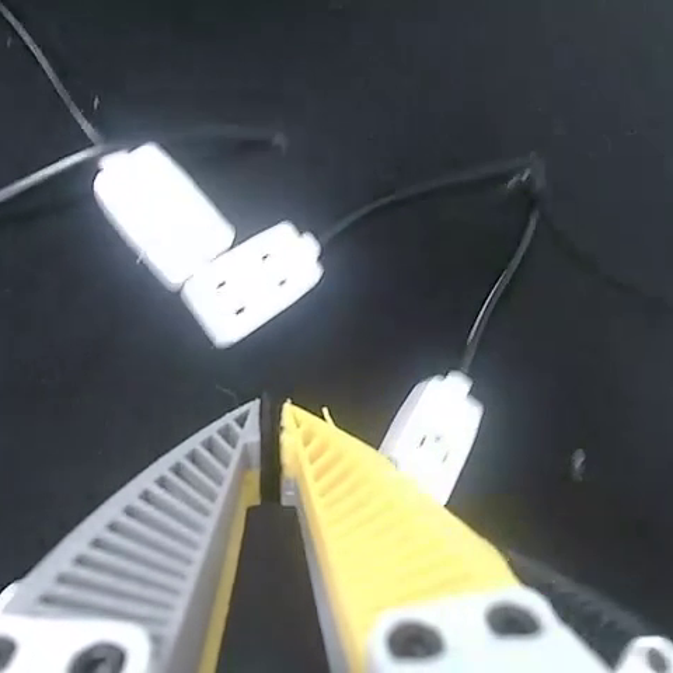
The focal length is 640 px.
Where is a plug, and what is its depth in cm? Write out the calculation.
Location: (236, 293)
Endpoints: (197, 319), (315, 240)
Apparent span = sqrt((315 - 197)^2 + (319 - 240)^2) = 142 px
Real span ≈ 5.8 cm
Distance = focal length * real span / apparent span = 640 * 5.8 / 142 = 26.1 cm
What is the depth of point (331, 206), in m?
0.284
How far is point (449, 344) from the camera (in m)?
0.290
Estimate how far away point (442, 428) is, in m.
0.262
